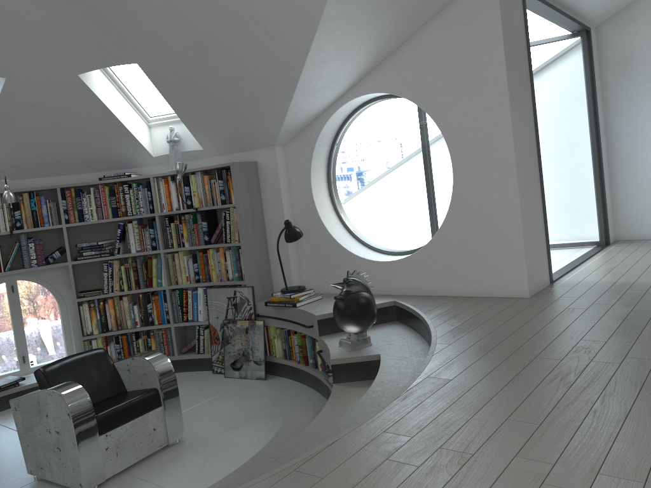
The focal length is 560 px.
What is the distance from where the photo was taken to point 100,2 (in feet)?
13.4

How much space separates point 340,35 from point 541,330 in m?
2.41

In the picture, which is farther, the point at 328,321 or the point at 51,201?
the point at 51,201

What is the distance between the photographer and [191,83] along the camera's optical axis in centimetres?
479

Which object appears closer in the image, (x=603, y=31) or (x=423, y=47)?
(x=423, y=47)

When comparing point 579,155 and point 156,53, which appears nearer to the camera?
point 156,53

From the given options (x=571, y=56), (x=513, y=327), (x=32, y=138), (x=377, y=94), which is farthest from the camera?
(x=571, y=56)

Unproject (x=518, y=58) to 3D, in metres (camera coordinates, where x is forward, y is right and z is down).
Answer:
(4.34, 1.49, -1.30)

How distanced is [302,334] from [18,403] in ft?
7.25

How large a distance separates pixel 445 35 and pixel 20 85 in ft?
11.7

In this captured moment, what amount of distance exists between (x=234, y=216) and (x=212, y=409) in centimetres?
178

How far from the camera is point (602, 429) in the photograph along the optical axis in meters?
2.04

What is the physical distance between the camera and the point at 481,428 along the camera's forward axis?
2.16 meters

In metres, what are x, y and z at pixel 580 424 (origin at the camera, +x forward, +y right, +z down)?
(2.10, 0.95, 0.74)

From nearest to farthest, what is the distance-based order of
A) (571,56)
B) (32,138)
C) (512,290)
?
(512,290), (32,138), (571,56)

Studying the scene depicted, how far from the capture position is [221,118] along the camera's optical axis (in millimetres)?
5205

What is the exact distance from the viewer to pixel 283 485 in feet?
6.29

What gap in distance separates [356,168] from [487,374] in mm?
33391

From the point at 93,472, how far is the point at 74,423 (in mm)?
347

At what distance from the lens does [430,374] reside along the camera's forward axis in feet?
9.29

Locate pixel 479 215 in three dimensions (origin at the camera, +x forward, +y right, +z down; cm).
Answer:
(439, 120, -9)

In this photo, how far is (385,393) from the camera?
3120 millimetres

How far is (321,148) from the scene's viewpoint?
17.7 ft
